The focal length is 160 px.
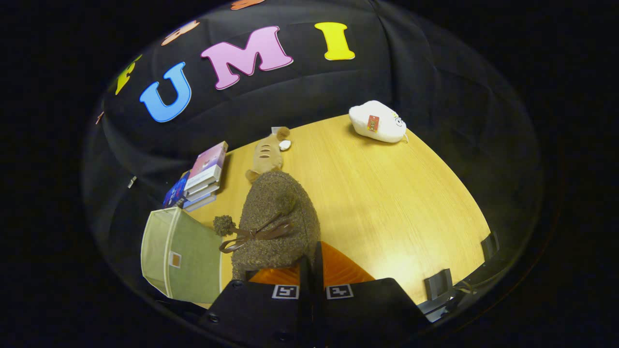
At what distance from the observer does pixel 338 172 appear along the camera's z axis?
1.447ft

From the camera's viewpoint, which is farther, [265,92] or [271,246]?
[265,92]

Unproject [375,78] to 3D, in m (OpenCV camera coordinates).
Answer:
(0.339, -0.643, 0.645)

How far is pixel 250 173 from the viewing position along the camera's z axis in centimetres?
45.5

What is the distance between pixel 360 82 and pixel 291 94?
0.37 metres

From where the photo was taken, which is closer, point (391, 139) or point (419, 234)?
point (419, 234)

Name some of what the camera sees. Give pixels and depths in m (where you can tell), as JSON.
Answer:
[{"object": "storage box", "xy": [181, 254]}, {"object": "desk", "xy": [387, 193], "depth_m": 0.350}, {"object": "tan plush toy", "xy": [268, 155], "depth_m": 0.479}, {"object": "white plush toy", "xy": [379, 122], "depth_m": 0.392}, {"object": "shoe", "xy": [278, 217], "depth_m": 0.128}]

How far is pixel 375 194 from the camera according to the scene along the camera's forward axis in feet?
1.18

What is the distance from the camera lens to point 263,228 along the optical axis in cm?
12.0

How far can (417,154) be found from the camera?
1.351 ft

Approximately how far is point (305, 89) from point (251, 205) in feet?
2.33

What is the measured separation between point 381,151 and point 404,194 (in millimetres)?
193

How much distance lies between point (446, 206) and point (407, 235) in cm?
13.2

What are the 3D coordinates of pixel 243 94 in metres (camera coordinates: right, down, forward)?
(-0.316, -0.444, 0.559)

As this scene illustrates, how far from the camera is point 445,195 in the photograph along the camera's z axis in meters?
0.29

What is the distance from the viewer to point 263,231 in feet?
0.39

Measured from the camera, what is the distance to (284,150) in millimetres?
592

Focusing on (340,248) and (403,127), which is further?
(403,127)
